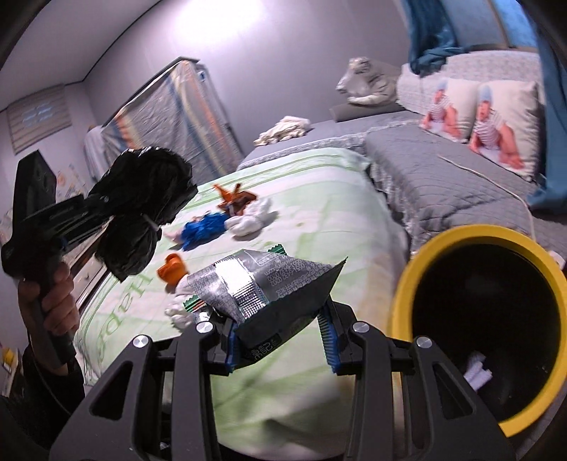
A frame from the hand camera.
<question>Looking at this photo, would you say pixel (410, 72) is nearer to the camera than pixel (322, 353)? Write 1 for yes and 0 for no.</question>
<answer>0</answer>
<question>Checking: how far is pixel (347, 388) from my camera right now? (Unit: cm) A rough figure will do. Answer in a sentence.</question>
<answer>Along the camera's viewing axis, pixel (347, 388) is 14 cm out.</answer>
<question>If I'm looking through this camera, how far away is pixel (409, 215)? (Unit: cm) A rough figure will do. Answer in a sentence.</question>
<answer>From where the picture was taken, pixel (409, 215) is about 66 cm away.</answer>
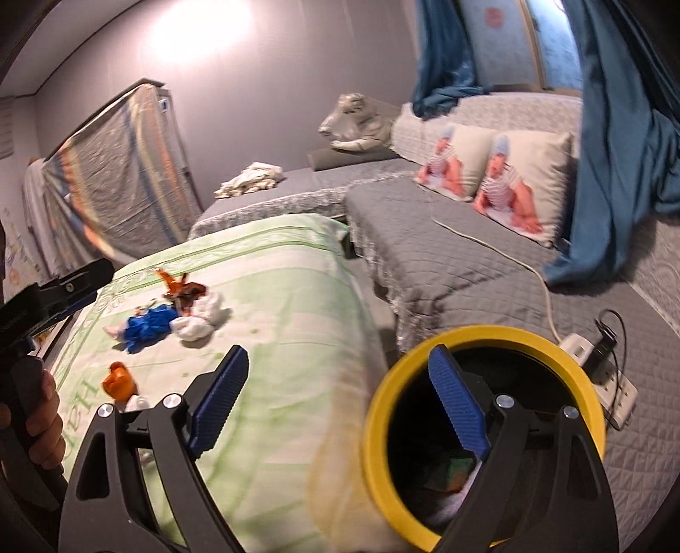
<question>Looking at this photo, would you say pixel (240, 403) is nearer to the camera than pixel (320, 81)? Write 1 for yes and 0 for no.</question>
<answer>1</answer>
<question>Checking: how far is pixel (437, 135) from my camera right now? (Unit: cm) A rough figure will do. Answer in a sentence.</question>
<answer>Along the camera's viewing axis, pixel (437, 135) is 137 cm out.</answer>
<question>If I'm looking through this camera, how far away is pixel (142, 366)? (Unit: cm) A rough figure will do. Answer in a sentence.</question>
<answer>From where the picture was taken, pixel (142, 366) is about 30 cm away.</answer>
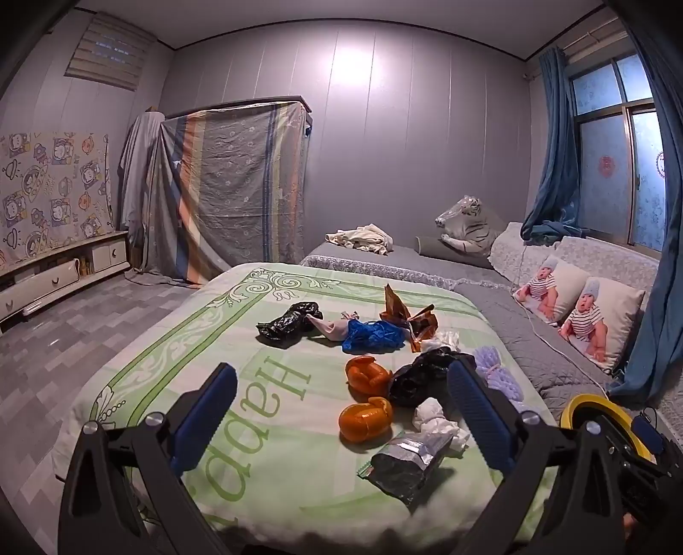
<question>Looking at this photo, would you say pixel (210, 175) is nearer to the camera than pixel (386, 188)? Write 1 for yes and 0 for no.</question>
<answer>1</answer>
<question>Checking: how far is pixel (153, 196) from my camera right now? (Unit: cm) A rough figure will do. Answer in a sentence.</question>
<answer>Along the camera's viewing axis, pixel (153, 196) is 199 cm out.</answer>
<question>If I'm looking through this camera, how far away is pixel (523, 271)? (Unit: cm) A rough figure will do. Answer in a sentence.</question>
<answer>From where the picture was taken, pixel (523, 271) is about 159 cm away.</answer>
